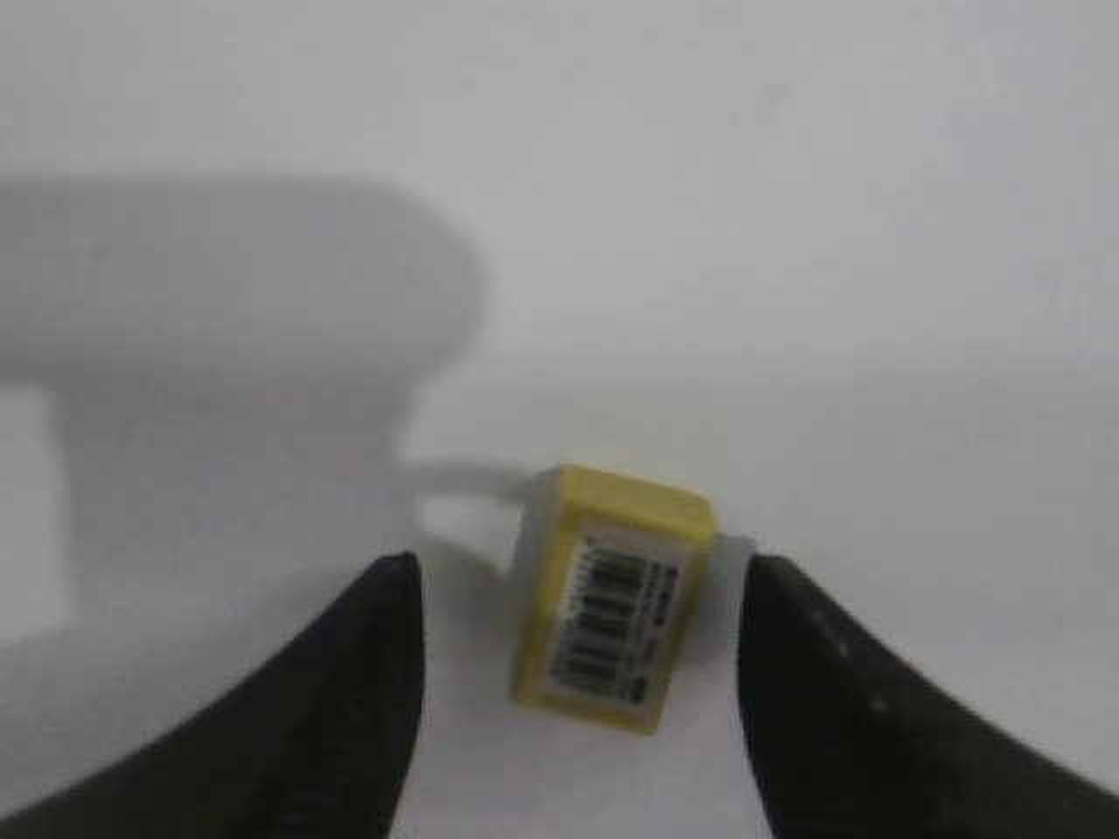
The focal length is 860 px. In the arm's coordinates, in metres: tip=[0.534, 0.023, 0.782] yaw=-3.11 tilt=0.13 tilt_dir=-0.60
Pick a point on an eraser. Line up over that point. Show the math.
Eraser: at (614, 596)
Going straight down, the gripper lands at: (576, 614)
Error right in the picture ~ 0.005 m
Error up in the picture ~ 0.007 m
Picture right, in the arm's axes = (cos(yaw), sin(yaw)) = (cos(-3.11), sin(-3.11)) = (-1.000, -0.032)
Picture up, in the arm's axes = (-sin(yaw), cos(yaw)) = (0.032, -1.000)
Move = error right * picture right + error up * picture up = 0.005 * (-1.000, -0.032) + 0.007 * (0.032, -1.000) = (-0.005, -0.007) m
Goal = tip + move = (0.534, 0.023) + (-0.005, -0.007) = (0.529, 0.016) m
Distance to move = sqrt((-0.005)**2 + (-0.007)**2) = 0.009 m
Lined up before the move (within 0.02 m)? 0.009 < 0.02, so yes
